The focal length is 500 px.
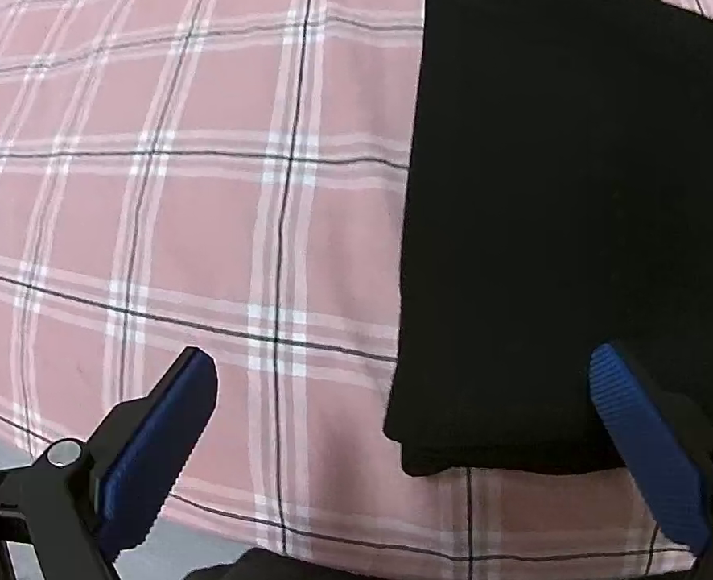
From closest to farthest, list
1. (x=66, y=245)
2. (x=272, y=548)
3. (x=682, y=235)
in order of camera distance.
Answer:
(x=682, y=235) → (x=272, y=548) → (x=66, y=245)

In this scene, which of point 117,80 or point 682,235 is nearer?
point 682,235

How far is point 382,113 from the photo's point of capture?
0.243 m

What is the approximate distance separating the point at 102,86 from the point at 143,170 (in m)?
0.097

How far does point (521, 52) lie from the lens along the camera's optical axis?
0.188 metres

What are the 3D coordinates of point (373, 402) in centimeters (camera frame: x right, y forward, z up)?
(0.7, 20.1, -4.7)

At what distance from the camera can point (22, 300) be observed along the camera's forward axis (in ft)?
0.844

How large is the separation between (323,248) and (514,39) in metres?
0.129

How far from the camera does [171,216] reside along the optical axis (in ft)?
0.811

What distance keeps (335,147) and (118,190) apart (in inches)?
5.22

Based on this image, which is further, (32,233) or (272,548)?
(32,233)

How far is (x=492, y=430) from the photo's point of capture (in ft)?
0.522

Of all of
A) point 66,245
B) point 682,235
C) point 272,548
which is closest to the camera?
point 682,235

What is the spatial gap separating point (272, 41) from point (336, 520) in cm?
26.1

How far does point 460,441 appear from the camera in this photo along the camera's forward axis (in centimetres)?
16.2

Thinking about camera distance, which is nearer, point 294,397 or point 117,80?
point 294,397

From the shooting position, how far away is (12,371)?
247 millimetres

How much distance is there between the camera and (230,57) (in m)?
0.273

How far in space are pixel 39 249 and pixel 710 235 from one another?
0.355 meters

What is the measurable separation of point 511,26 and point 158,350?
0.745 feet

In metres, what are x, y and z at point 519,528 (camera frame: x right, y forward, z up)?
(0.062, 0.175, -0.098)

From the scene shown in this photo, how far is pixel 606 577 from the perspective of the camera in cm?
16.0

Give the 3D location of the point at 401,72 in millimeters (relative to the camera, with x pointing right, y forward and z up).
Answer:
(24, 250, 118)
